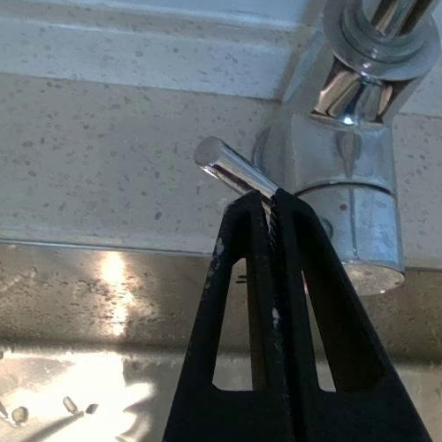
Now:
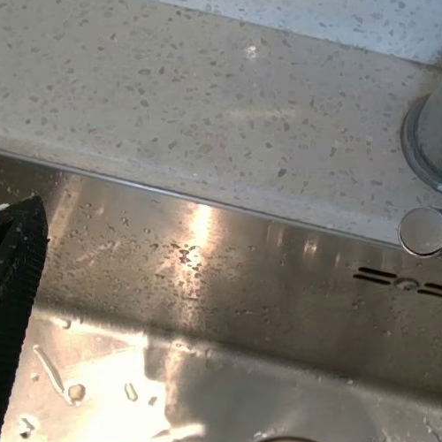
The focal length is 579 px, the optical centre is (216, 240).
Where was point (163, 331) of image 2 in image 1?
[90, 344]
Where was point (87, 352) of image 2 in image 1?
[22, 376]
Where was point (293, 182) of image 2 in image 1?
[168, 223]
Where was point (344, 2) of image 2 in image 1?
[188, 61]
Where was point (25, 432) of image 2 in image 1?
out of view
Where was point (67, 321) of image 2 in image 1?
out of view
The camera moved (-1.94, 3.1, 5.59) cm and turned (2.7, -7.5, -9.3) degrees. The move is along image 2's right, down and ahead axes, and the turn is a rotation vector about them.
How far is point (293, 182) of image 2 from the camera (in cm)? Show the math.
Same point in image 1: (168, 223)
Lens distortion: small
Without the rotation = (168, 223) rotated by (-2.7, 7.5, 9.3) degrees = (245, 249)
Shift in y = 249 - 182 = 67 px
Pixels from centre = 249 - 240 = 9 px
Depth = (focal length * move down - pixels from centre * move ahead) / shift = (579 * 3.1 - 9 * 5.59) / 67 = (1794.9 - 50.31) / 67 = 1744.59 / 67 = 26.0 cm
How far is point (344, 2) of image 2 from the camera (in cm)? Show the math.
Same point in image 1: (188, 61)
Lens distortion: small
Without the rotation = (188, 61) rotated by (-2.7, 7.5, 9.3) degrees = (290, 94)
Shift in y = 94 - 2 = 92 px
Pixels from centre = 94 - 240 = -146 px
Depth = (focal length * move down - pixels from centre * move ahead) / shift = (579 * 3.1 - (-146) * 5.59) / 92 = (1794.9 - (-816.14)) / 92 = 2611.04 / 92 = 28.4 cm
